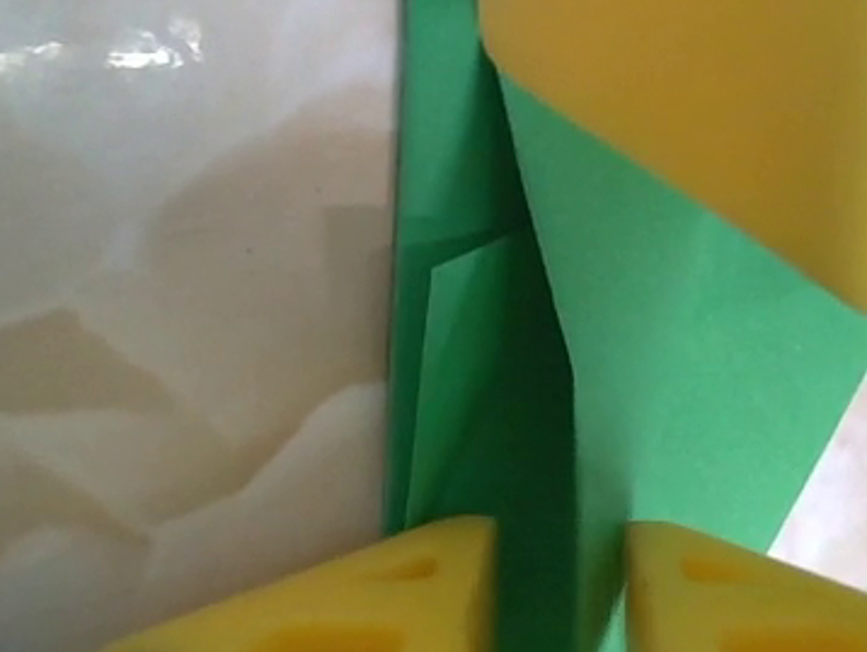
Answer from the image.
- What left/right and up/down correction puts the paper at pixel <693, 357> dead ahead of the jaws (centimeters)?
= 1.5 right, 0.7 up
